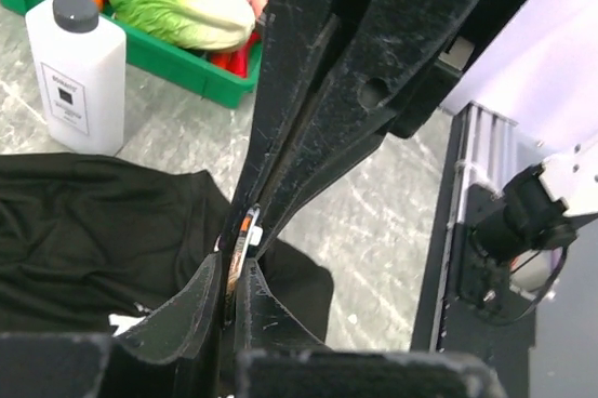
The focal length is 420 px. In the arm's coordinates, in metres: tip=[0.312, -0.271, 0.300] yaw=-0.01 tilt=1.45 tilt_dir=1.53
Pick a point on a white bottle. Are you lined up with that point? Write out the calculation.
White bottle: at (77, 47)
Where the gripper would land, going straight down: (233, 267)
Offset right in the image: about -0.117 m
Offset up in the image: about 0.241 m
Image right, in the arm's axes = (cos(yaw), sin(yaw)) = (cos(-0.01), sin(-0.01)) = (1.000, -0.010)
Image up, in the arm's axes = (-sin(yaw), cos(yaw)) = (0.010, 1.000)
Move = offset right * image right + offset up * image up = -0.117 * (1.000, -0.010) + 0.241 * (0.010, 1.000) = (-0.115, 0.242) m
Goal = tip + move = (0.312, -0.271) + (-0.115, 0.242) = (0.197, -0.029) m
Length of the move = sqrt((-0.115)^2 + 0.242^2) = 0.268 m
Lined up (within 0.02 m)? 0.268 >= 0.02, so no
